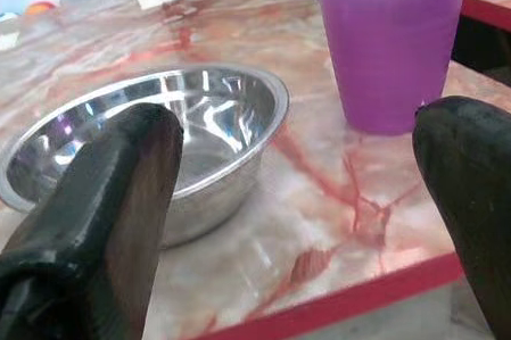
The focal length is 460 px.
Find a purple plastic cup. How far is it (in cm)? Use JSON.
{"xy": [393, 44], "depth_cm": 24.7}
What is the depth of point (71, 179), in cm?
6.6
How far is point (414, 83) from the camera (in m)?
0.260
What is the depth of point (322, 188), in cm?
25.7
